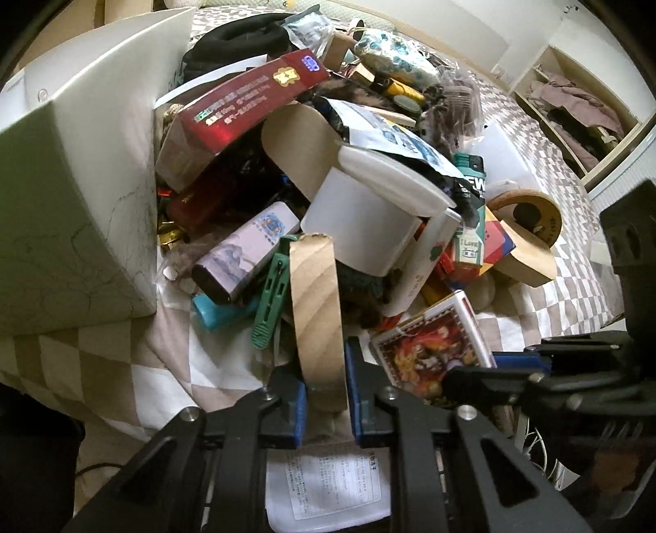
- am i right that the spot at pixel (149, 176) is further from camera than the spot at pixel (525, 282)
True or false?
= false
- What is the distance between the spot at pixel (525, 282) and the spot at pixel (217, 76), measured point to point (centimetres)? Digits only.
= 25.8
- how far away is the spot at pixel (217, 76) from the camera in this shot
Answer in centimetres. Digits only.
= 8.7
